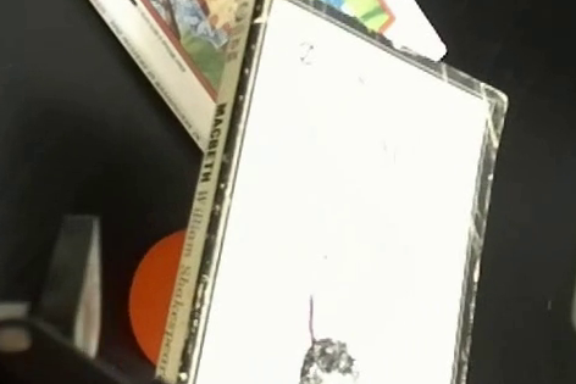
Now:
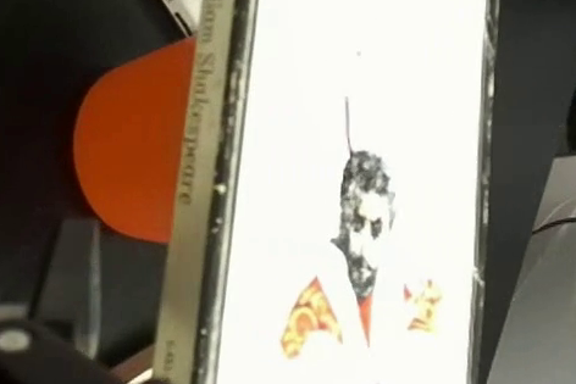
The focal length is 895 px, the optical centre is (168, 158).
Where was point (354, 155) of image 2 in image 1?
[316, 342]
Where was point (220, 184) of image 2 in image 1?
[184, 371]
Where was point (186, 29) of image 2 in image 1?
hidden
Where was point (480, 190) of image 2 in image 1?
[457, 366]
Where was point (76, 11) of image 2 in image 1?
[139, 188]
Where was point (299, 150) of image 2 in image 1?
[261, 341]
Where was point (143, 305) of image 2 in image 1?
out of view
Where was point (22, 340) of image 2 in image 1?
on the gripper
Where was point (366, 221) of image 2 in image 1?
out of view
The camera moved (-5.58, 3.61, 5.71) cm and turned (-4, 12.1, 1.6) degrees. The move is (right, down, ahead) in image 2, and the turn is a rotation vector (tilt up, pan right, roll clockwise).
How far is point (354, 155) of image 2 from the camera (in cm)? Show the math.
Same point in image 1: (316, 342)
Lens distortion: small
Corrected for the turn = (316, 342) rotated by (4, -12.1, -1.6) degrees = (129, 274)
Shift in x = 129 - 354 = -225 px
Pixels from centre = 129 - 168 = -39 px
Depth = (focal length * move right - pixels from centre * move ahead) / shift = (895 * (-5.58) - (-39) * 5.71) / (-225) = (-4994.1 - (-222.69)) / (-225) = -4771.41 / (-225) = 21.2 cm
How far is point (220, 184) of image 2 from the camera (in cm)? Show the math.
Same point in image 1: (184, 371)
Lens distortion: small
Corrected for the turn = (184, 371) rotated by (4, -12.1, -1.6) degrees = (-1, 311)
Shift in x = -1 - 220 = -221 px
Pixels from centre = -1 - 168 = -169 px
Depth = (focal length * move right - pixels from centre * move ahead) / shift = (895 * (-5.58) - (-169) * 5.71) / (-221) = (-4994.1 - (-964.99)) / (-221) = -4029.11 / (-221) = 18.2 cm
